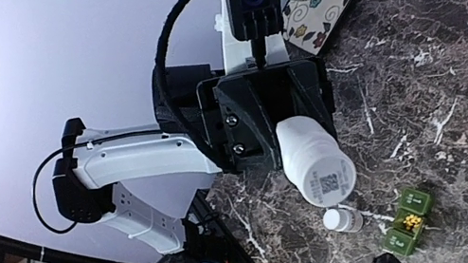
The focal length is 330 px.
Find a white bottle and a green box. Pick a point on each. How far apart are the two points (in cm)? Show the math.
White bottle: pixel (321, 172), depth ≈ 13.3 cm
Green box: pixel (414, 200), depth ≈ 38.1 cm
Offset in the image plane ≈ 18.4 cm
Depth offset = 38.1 - 13.3 = 24.8 cm
Distance = sqrt(offset in the image plane^2 + depth offset^2) = sqrt(18.4^2 + 24.8^2) = 30.9 cm
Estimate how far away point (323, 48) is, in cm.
65.3
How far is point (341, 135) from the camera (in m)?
0.543
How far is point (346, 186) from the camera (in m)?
0.136
